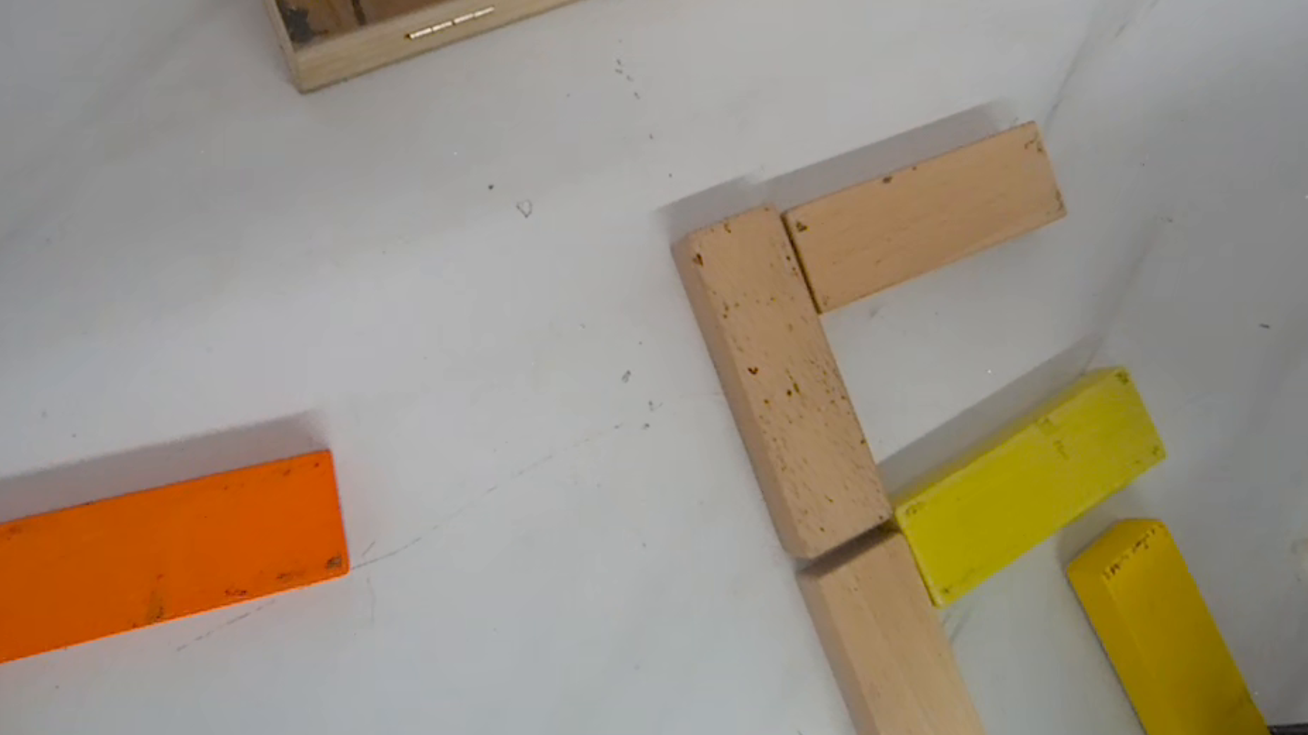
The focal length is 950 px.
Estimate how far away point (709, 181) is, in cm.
28.0
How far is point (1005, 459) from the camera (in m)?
0.273
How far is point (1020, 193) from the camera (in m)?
0.286
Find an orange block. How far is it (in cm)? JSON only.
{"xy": [154, 556], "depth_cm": 22.1}
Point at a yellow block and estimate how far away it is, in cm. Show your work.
Pixel: (1132, 579)
Edge pixels: (1132, 704), (1230, 655)
Size in pixels = √((1230 − 1132)² + (704 − 655)²) = 110 px
True size ≈ 3.2 cm
Distance = focal length × true size ÷ size in pixels = 950 × 3.2 ÷ 110 = 27.6 cm
